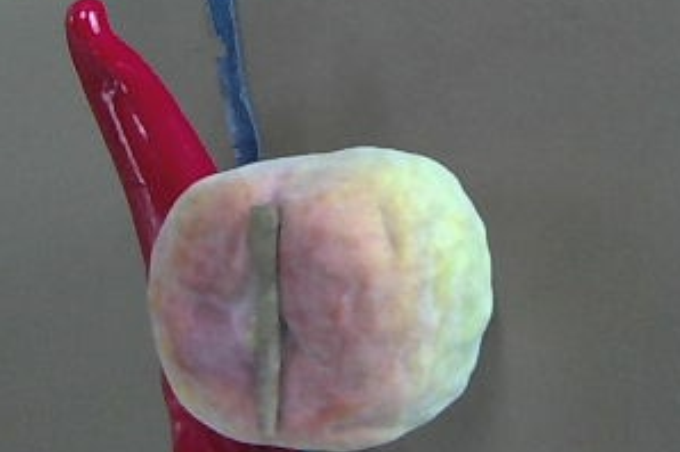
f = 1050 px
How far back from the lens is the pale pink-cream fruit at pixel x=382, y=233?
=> I'd estimate 227 mm.
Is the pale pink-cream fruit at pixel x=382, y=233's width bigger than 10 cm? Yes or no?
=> No
